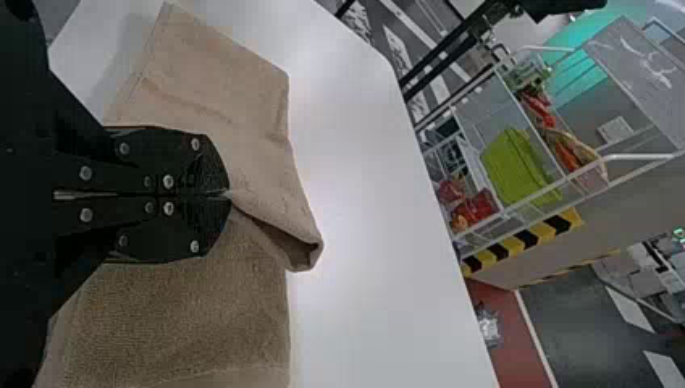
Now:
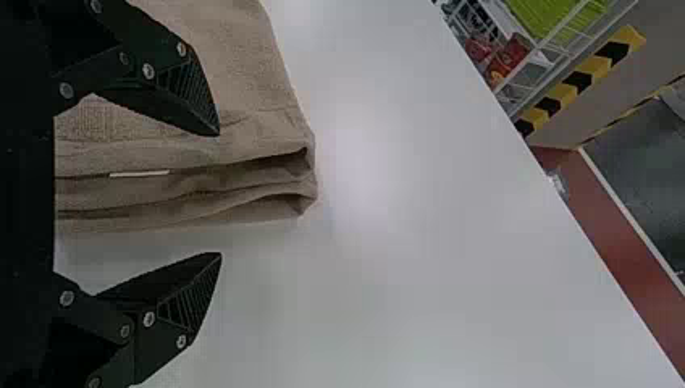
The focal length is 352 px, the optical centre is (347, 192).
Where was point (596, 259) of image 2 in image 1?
out of view
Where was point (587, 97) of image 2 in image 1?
[530, 254]
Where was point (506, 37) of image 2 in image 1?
[477, 189]
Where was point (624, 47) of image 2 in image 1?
[567, 224]
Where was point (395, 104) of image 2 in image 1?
[395, 336]
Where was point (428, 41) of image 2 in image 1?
[429, 245]
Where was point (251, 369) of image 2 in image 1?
out of view
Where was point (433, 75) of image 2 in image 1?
[429, 291]
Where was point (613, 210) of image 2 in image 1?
[534, 360]
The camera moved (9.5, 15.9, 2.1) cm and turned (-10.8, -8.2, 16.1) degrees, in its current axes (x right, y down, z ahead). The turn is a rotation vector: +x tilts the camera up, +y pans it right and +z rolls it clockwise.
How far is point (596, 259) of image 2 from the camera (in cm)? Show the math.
Same point in image 1: out of view, so can't triangulate
Depth: about 39.9 cm
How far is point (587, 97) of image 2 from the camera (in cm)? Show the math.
Same point in image 1: (530, 254)
Lens distortion: small
Corrected for the turn = (530, 254) rotated by (10.8, 8.2, -16.1) degrees = (600, 125)
Shift in y = 125 - 97 = 28 px
Pixels from centre = 125 - 192 = -67 px
Depth = (focal length * move down - pixels from centre * move ahead) / shift = (352 * 15.9 - (-67) * 2.1) / 28 = (5596.8 - (-140.7)) / 28 = 5737.5 / 28 = 204.9 cm
